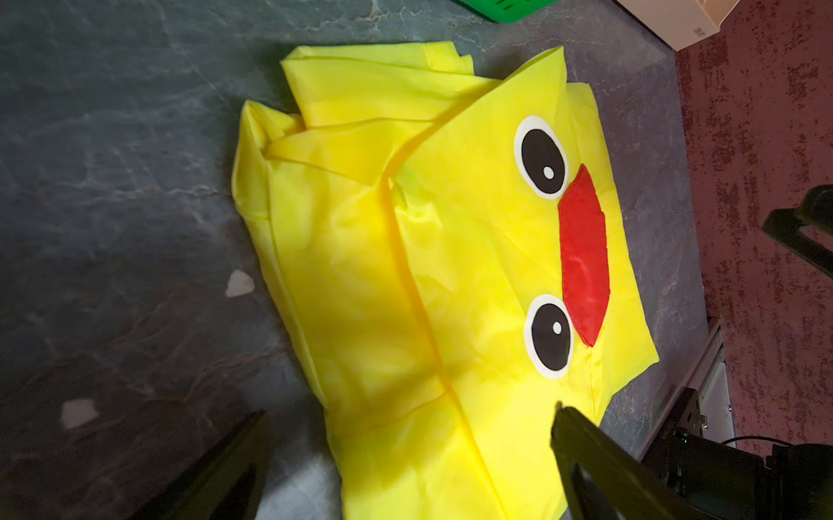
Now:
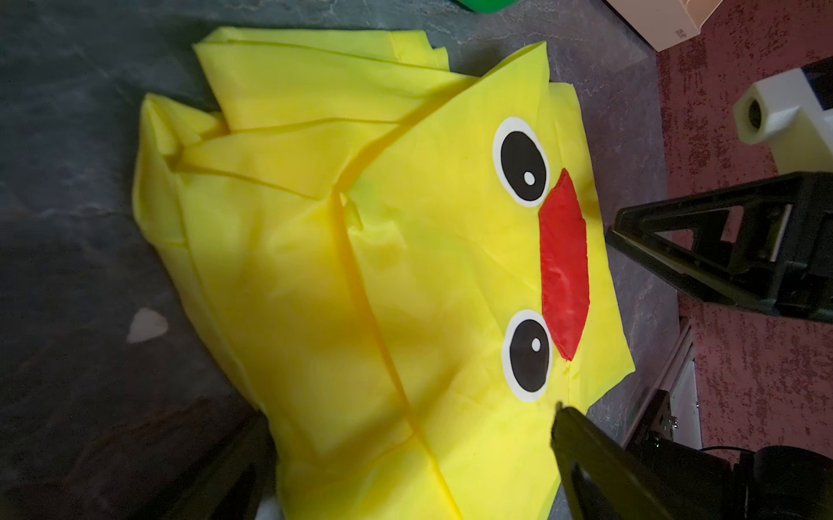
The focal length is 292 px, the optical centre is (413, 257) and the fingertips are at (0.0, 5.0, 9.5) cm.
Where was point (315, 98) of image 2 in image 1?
[366, 101]
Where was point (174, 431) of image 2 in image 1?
[258, 371]
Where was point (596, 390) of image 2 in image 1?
[619, 378]
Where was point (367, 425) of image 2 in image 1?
[406, 378]
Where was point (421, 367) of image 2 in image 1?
[453, 334]
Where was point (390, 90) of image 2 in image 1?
[425, 93]
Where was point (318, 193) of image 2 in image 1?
[369, 179]
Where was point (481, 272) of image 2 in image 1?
[504, 255]
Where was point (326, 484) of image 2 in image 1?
[371, 430]
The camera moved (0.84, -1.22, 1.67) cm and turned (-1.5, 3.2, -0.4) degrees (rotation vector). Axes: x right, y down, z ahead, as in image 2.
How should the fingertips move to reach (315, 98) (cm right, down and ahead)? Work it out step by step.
Match in image 1: (366, 101)
Lens distortion: small
With the camera's turn undone = (366, 101) rotated by (1.5, -3.2, 0.4) degrees = (349, 89)
Disparity in x = 349 − 315 = 34 px
Pixels from centre = 349 − 413 = -64 px
Depth = (focal length × move right − pixels from centre × move ahead) / disparity = (292 × 0.84 − (-64) × 1.67) / 34 = (245.28 − (-106.88)) / 34 = 352.16 / 34 = 10.4 cm
Right of the camera ≈ -3.5 cm
Down from the camera ≈ -5.3 cm
Offset = (right, down, depth) − fingertips = (-3.5, -5.3, 10.4) − (0.0, 5.0, 9.5) = (-3.5, -10.3, 0.9) cm
Between the fingers? no
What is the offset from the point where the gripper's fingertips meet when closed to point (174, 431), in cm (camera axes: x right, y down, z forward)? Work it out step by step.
Match in image 1: (258, 371)
Lens distortion: small
With the camera's turn undone = (258, 371) rotated by (1.5, -3.2, 0.4) degrees = (237, 365)
Disparity in y = 365 − 431 = -66 px
Pixels from centre = 365 − 257 = 108 px
Depth = (focal length × move down − pixels from centre × move ahead) / disparity = (292 × (-1.22) − 108 × 1.67) / (-66) = (-356.24 − 180.36) / (-66) = -536.6 / (-66) = 8.1 cm
Right of the camera ≈ -6.7 cm
Down from the camera ≈ 4.6 cm
Offset = (right, down, depth) − fingertips = (-6.7, 4.6, 8.1) − (0.0, 5.0, 9.5) = (-6.7, -0.4, -1.4) cm
Between the fingers? no
